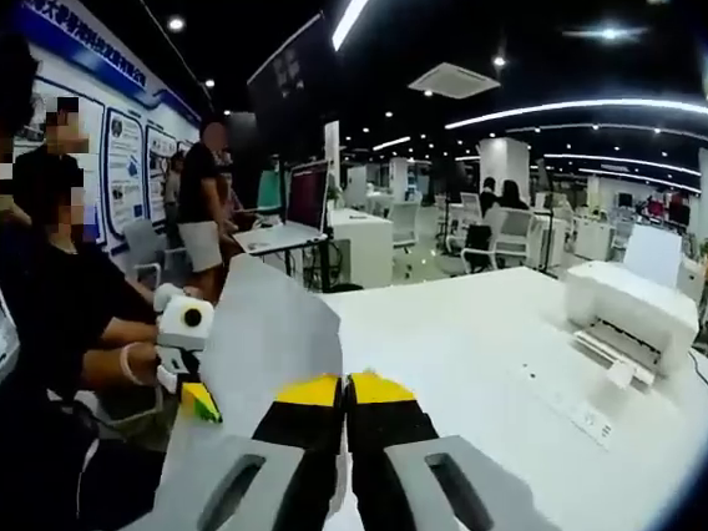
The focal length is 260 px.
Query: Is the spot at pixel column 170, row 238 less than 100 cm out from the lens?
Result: no
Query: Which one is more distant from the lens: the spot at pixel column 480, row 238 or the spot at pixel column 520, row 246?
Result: The spot at pixel column 520, row 246.
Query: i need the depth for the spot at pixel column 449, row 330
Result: Roughly 55 cm from the viewpoint.
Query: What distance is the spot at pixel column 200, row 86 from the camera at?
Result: Approximately 284 cm.
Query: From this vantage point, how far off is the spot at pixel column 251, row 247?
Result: Roughly 74 cm.
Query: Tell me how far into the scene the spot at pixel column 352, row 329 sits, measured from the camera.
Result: Depth: 57 cm.
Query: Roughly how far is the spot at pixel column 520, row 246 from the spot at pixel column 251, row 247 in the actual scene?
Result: Approximately 270 cm.
